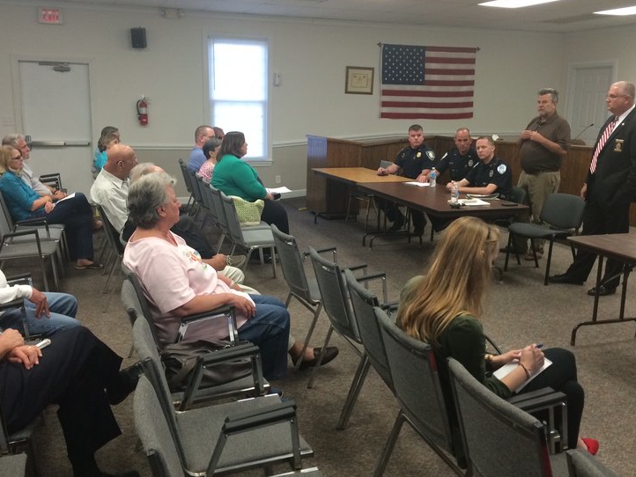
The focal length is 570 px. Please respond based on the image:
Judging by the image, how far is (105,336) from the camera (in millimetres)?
3809

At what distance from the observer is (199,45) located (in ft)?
27.4

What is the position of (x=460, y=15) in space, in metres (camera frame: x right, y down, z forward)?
(2.15, -3.38, 8.59)

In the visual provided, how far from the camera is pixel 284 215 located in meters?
5.73

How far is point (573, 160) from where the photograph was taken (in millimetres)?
7925

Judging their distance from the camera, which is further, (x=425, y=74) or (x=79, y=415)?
(x=425, y=74)

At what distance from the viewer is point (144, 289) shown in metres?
2.49

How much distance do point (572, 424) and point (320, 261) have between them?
1.27m

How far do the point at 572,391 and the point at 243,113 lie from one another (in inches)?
294

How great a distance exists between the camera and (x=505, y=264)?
5.48m

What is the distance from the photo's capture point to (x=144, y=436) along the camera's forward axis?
1.21 m

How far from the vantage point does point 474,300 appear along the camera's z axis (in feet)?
6.66

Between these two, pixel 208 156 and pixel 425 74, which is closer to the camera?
pixel 208 156

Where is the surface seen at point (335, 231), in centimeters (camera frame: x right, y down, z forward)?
(21, -10, 719)

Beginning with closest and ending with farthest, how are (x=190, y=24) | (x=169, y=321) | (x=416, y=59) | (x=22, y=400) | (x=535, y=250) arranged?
(x=22, y=400) → (x=169, y=321) → (x=535, y=250) → (x=190, y=24) → (x=416, y=59)

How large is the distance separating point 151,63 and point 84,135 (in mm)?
1408

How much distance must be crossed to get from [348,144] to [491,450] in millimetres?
6676

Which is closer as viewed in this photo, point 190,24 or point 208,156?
point 208,156

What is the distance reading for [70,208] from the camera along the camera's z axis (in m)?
5.21

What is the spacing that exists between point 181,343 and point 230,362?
288mm

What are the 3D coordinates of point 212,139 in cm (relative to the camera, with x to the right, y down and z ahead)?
(-115, -109, 622)

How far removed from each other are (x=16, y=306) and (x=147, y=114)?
20.3 ft

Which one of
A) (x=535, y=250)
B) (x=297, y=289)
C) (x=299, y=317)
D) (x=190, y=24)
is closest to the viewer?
(x=297, y=289)
